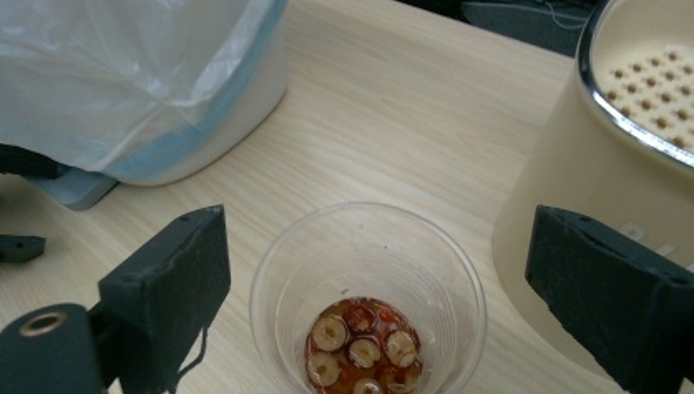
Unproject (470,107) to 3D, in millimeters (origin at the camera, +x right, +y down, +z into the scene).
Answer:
(106, -77, 308)

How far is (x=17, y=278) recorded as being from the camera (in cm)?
21.6

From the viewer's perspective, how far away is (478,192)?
0.251 metres

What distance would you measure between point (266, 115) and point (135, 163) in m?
0.111

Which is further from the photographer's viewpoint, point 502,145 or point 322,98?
point 322,98

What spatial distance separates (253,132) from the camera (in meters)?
0.292

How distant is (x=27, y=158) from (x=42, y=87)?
100 mm

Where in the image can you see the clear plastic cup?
(371, 305)

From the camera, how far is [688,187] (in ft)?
0.314

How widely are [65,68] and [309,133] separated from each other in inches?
6.37

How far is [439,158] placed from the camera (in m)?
0.271

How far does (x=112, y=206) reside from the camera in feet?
0.815

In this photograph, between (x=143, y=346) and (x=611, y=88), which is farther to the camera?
(x=611, y=88)

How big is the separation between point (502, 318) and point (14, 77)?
0.265 meters

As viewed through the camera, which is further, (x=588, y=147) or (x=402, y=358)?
(x=402, y=358)

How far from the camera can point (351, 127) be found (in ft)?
0.966

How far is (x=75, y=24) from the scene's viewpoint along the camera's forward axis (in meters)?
0.150

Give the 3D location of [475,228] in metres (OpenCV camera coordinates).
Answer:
(0.083, 0.020, 0.233)
